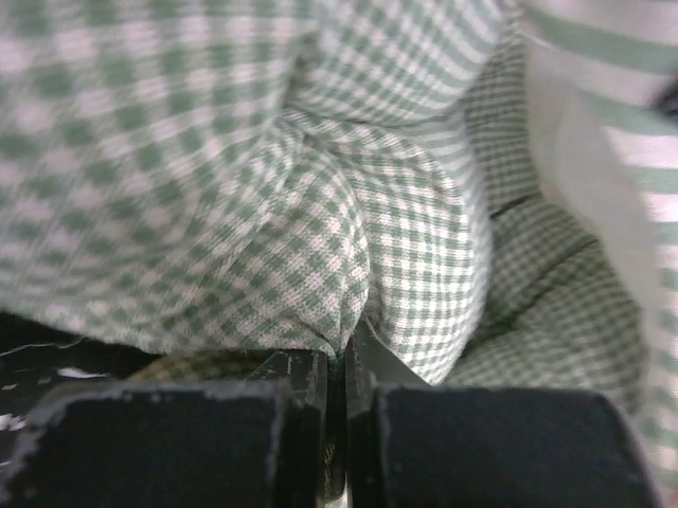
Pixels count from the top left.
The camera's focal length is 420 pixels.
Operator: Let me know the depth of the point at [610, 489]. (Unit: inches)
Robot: 1.2 in.
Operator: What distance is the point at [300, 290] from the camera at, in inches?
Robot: 4.2 in.
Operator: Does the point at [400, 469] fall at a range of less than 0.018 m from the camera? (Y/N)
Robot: N.
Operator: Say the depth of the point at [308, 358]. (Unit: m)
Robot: 0.092 m.
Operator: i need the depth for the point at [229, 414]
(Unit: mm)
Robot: 33 mm.
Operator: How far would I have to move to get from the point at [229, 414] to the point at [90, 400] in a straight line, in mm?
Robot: 12 mm.
